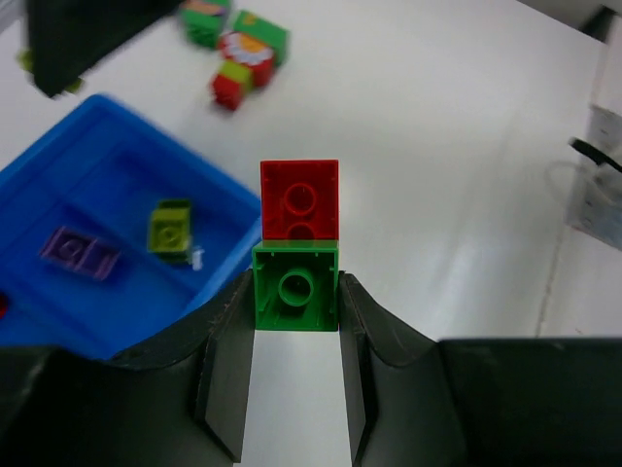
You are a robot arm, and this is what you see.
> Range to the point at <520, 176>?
47.6cm
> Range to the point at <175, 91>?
44.7cm
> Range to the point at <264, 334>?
37.2cm
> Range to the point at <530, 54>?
55.1cm
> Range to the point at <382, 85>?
49.3cm
